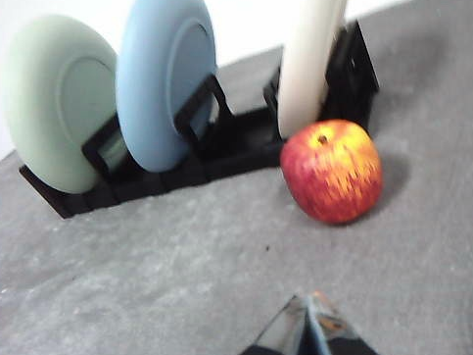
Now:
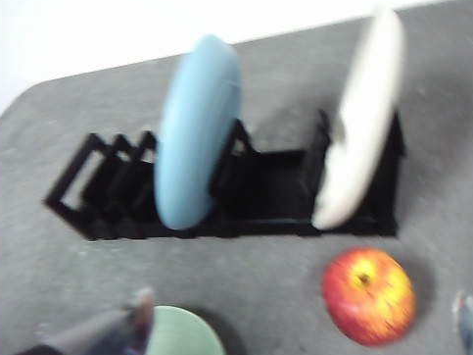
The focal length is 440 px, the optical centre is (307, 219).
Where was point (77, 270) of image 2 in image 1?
[49, 241]
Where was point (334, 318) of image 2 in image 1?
[291, 183]
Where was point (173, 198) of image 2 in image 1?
[133, 104]
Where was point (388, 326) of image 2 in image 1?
[350, 179]
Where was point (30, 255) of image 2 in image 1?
[7, 241]
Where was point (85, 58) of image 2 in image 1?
hidden
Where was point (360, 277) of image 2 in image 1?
[319, 139]
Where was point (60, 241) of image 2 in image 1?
[37, 225]
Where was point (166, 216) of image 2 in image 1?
[128, 131]
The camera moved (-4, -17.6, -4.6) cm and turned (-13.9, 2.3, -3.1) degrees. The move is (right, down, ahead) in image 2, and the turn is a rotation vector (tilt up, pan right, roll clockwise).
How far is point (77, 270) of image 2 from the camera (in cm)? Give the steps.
Same point in image 1: (49, 241)
Lens distortion: small
Without the rotation = (49, 241) rotated by (13.9, -2.3, 3.1) degrees = (21, 117)
Shift in y = 117 - 270 = -153 px
Pixels from centre = 117 - 219 = -102 px
Depth = (focal length * move down - pixels from centre * move ahead) / shift = (440 * (-17.6) - (-102) * (-4.6)) / (-153) = (-7744 - 469.2) / (-153) = -8213.2 / (-153) = 53.7 cm
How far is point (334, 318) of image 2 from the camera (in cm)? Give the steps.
Same point in image 1: (291, 183)
Lens distortion: small
Without the rotation = (291, 183) rotated by (13.9, -2.3, 3.1) degrees = (277, 70)
Shift in y = 70 - 318 = -248 px
Pixels from centre = 70 - 219 = -149 px
Depth = (focal length * move down - pixels from centre * move ahead) / shift = (440 * (-17.6) - (-149) * (-4.6)) / (-248) = (-7744 - 685.4) / (-248) = -8429.4 / (-248) = 34.0 cm
